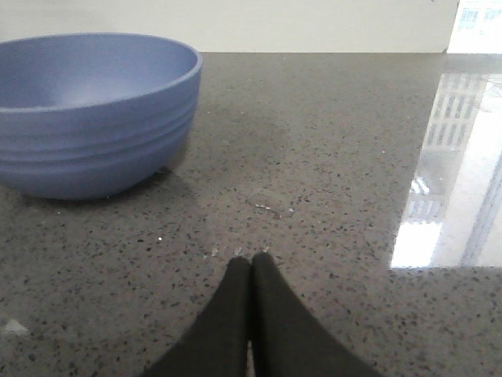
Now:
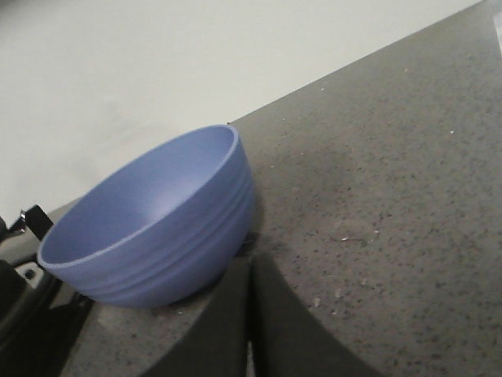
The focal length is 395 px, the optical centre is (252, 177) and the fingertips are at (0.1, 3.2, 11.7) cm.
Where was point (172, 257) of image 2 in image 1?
[84, 151]
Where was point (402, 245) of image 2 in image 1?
[311, 230]
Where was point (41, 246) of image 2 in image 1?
out of view
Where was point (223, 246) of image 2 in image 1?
[141, 164]
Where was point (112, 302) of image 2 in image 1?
out of view
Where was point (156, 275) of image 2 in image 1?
[56, 161]
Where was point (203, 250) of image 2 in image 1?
[119, 159]
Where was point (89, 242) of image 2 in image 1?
out of view
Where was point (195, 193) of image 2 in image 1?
[140, 94]
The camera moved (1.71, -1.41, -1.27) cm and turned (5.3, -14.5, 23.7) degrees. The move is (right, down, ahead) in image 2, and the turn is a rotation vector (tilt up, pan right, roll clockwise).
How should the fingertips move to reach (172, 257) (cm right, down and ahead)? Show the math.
Same point in image 1: (84, 151)
Lens distortion: small
Corrected for the turn = (84, 151) rotated by (-5.3, 14.5, -23.7) degrees = (200, 233)
Disparity in x = 200 − 172 = 28 px
Pixels from centre = 200 − 252 = -52 px
Depth = (focal length × move right − pixels from centre × move ahead) ÷ disparity = (395 × 1.71 − (-52) × (-1.27)) ÷ 28 = (675.45 − 66.04) ÷ 28 = 609.41 ÷ 28 = 21.8 cm
Right of the camera = (x − centre x) × depth ÷ focal length = (172 − 252) × 21.8 ÷ 395 = -4.4 cm
Down from the camera = (y − centre y) × depth ÷ focal length = (257 − 177) × 21.8 ÷ 395 = 4.4 cm
From the fingertips = (right, down, depth) − fingertips = (-4.4, 4.4, 21.8) − (0.1, 3.2, 11.7) = (-4.5, 1.2, 10.1) cm
Between the fingers? no
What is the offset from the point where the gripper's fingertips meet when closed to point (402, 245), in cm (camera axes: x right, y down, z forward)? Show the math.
Same point in image 1: (311, 230)
Lens distortion: small
Corrected for the turn = (311, 230) rotated by (-5.3, 14.5, -23.7) degrees = (445, 220)
Disparity in x = 445 − 402 = 43 px
Pixels from centre = 445 − 252 = 193 px
Depth = (focal length × move right − pixels from centre × move ahead) ÷ disparity = (395 × 1.71 − 193 × (-1.27)) ÷ 43 = (675.45 − (-245.11)) ÷ 43 = 920.56 ÷ 43 = 21.4 cm
Right of the camera = (x − centre x) × depth ÷ focal length = (402 − 252) × 21.4 ÷ 395 = 8.1 cm
Down from the camera = (y − centre y) × depth ÷ focal length = (245 − 177) × 21.4 ÷ 395 = 3.7 cm
From the fingertips = (right, down, depth) − fingertips = (8.1, 3.7, 21.4) − (0.1, 3.2, 11.7) = (8.0, 0.5, 9.7) cm
Between the fingers? no
